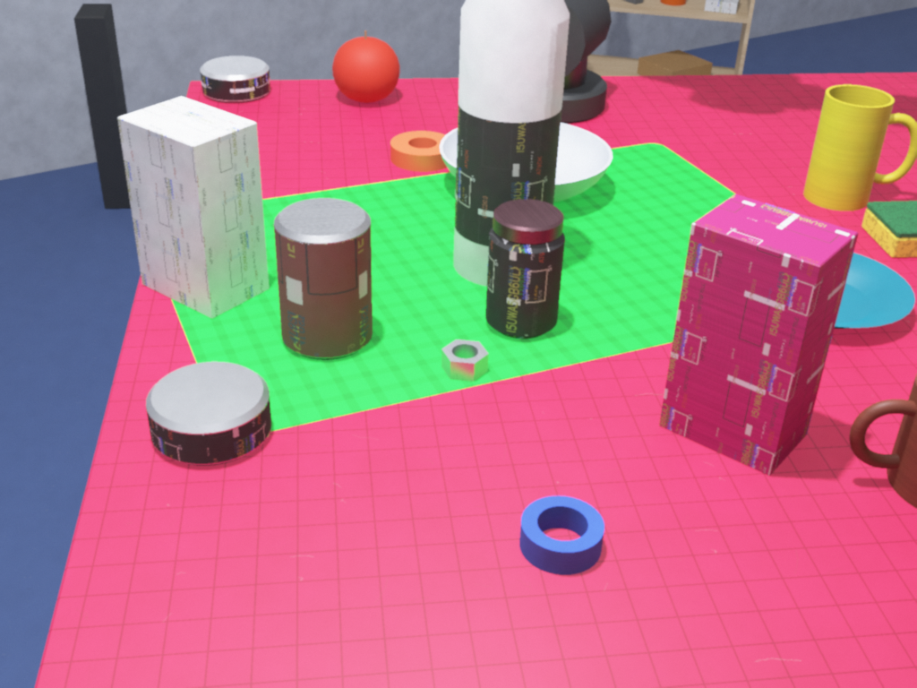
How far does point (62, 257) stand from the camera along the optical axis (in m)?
2.832

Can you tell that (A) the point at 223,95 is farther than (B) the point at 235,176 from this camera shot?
Yes

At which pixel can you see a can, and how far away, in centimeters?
(235, 79), 131.0 centimeters

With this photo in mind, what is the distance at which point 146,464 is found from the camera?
739 millimetres

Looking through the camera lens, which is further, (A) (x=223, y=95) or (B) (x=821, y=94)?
(B) (x=821, y=94)

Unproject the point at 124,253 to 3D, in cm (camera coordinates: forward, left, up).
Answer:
(286.3, 88.8, 24.2)

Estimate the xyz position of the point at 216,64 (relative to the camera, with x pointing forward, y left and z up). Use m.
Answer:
(1.345, 0.303, 0.350)

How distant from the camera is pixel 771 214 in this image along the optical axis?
28.27 inches

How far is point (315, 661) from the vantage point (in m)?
0.599

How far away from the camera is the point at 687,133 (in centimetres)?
128.8

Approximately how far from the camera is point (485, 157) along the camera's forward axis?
89.7cm

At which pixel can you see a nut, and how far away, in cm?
(465,360), 82.8 cm

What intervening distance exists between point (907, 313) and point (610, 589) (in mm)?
420

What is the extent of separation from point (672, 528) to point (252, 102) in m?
0.856

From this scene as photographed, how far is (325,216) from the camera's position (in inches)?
32.37

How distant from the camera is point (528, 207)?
2.831 feet

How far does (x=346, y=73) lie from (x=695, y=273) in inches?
27.92

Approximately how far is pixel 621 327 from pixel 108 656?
19.39 inches

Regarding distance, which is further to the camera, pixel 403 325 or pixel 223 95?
pixel 223 95
